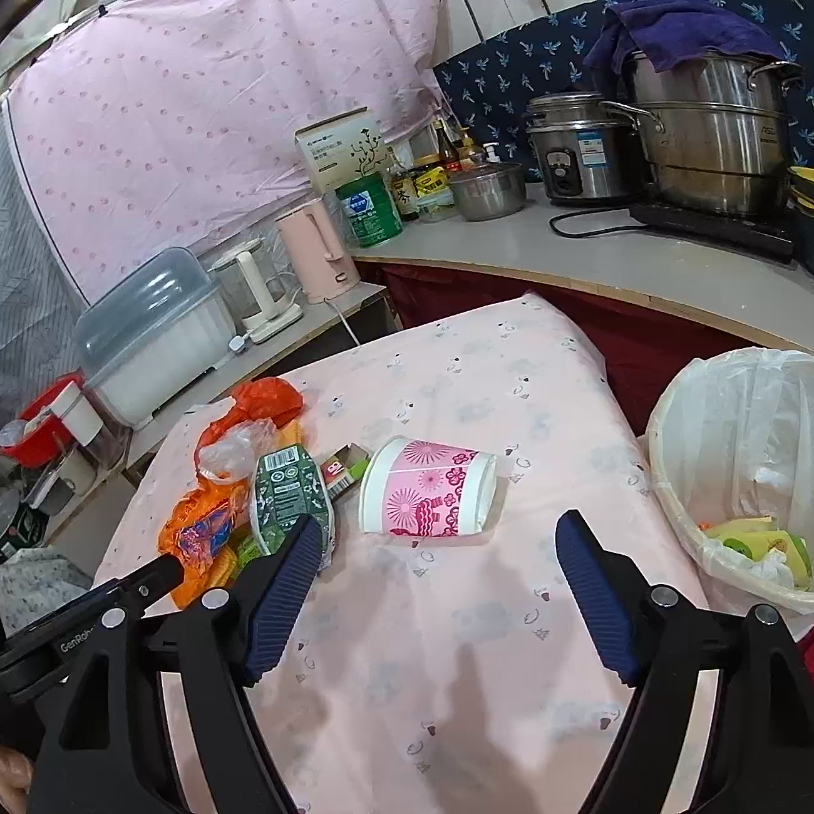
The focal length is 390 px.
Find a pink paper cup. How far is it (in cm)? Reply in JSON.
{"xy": [426, 495], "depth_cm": 25.8}
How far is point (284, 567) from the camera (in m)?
0.09
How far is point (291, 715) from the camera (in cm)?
18.9
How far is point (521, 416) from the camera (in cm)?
33.8
